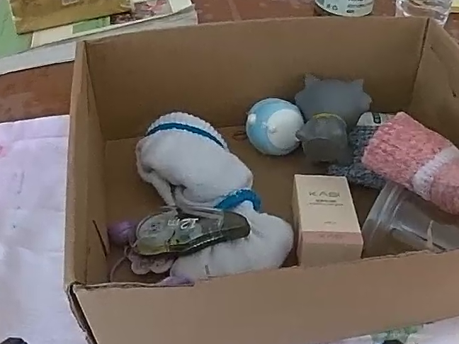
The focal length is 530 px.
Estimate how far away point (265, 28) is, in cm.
37.9
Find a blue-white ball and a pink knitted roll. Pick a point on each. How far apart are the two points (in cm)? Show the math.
Blue-white ball: at (272, 126), depth ≈ 39.5 cm
Pink knitted roll: at (426, 161), depth ≈ 32.7 cm
Gap across the image ≈ 10.0 cm
Depth gap = 39.5 - 32.7 = 6.8 cm
Straight-line distance = sqrt(gap across the image^2 + depth gap^2) = sqrt(10.0^2 + 6.8^2) = 12.1 cm
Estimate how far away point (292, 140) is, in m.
0.403
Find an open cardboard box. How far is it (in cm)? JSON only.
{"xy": [280, 310], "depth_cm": 27.0}
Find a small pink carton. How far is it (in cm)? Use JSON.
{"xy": [325, 219], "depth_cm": 34.5}
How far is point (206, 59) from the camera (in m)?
0.393
